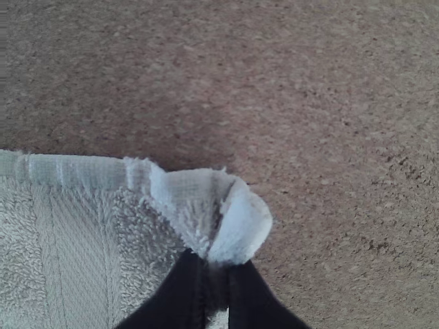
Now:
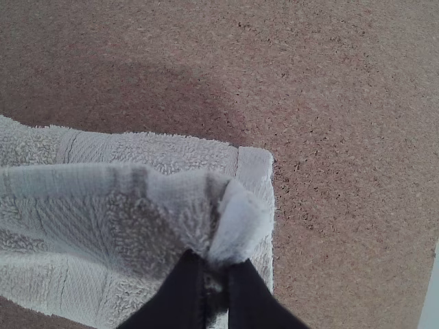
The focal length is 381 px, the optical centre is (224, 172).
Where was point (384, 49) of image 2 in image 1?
out of view
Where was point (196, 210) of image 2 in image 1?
moved
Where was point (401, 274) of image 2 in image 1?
out of view
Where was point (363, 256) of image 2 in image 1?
out of view
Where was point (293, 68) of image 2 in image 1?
[429, 299]
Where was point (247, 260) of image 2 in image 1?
on the gripper
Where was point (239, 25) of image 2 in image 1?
[370, 249]
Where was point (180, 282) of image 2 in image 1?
on the gripper
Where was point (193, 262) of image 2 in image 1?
on the gripper
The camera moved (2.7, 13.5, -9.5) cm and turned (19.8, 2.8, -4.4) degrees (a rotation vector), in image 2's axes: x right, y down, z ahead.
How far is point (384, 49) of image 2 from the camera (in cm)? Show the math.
In image 1: out of view, so can't triangulate
Depth ~ 18.3 cm
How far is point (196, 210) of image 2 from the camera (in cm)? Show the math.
In image 1: it moved, so can't triangulate
Depth ~ 9.4 cm
